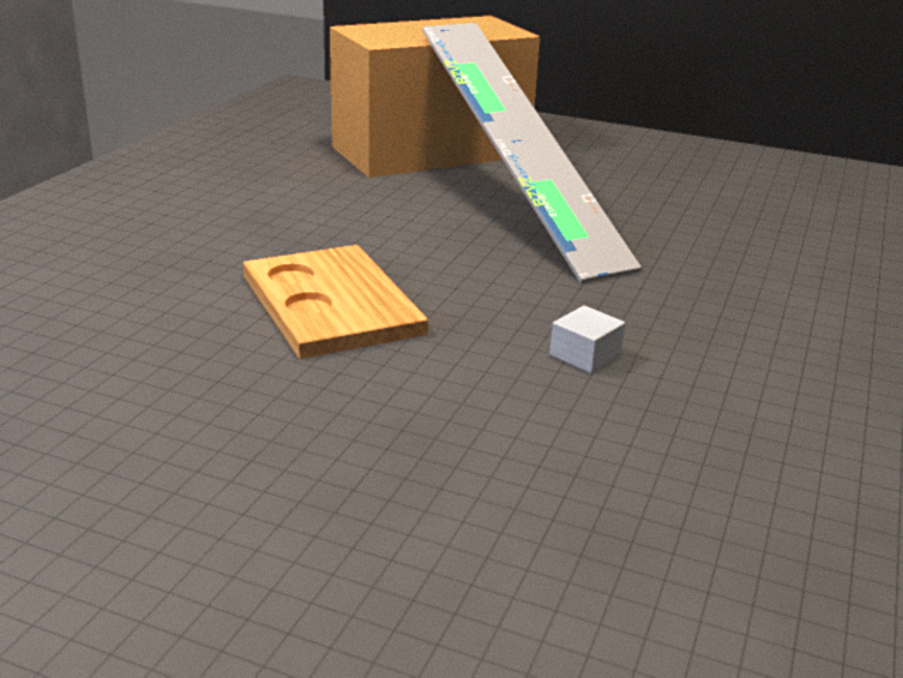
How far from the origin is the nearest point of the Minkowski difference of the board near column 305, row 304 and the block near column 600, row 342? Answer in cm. 6.5
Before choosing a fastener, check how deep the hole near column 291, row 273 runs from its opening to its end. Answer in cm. 0.5
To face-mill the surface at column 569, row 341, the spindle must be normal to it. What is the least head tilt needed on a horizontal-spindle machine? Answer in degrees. 0
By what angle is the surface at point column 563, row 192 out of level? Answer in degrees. 24
